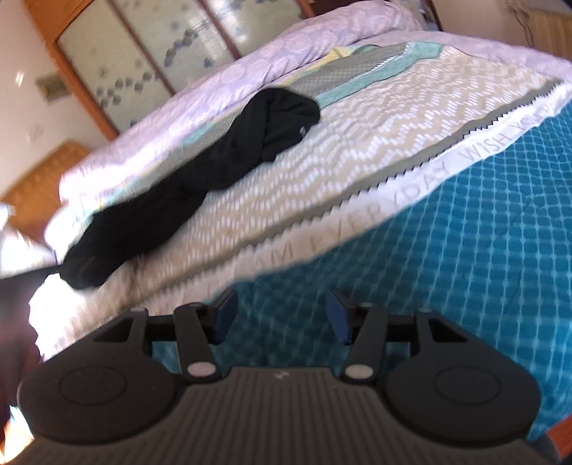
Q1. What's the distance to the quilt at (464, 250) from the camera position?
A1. About 14.5 cm.

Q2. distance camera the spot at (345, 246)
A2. About 20.3 cm.

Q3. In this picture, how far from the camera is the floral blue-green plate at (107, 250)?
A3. This image doesn't seem to have a floral blue-green plate in it.

